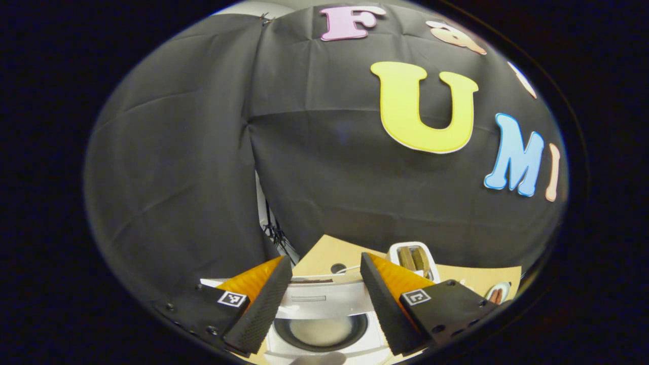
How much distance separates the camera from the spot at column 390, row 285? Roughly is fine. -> 0.08 metres
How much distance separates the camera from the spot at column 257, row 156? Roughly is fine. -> 0.68 metres
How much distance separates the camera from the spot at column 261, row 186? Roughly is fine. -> 0.80 metres
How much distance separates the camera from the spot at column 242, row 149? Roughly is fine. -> 0.62 metres
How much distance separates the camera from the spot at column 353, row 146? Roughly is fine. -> 0.52 metres
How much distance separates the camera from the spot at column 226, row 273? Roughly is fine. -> 0.64 metres
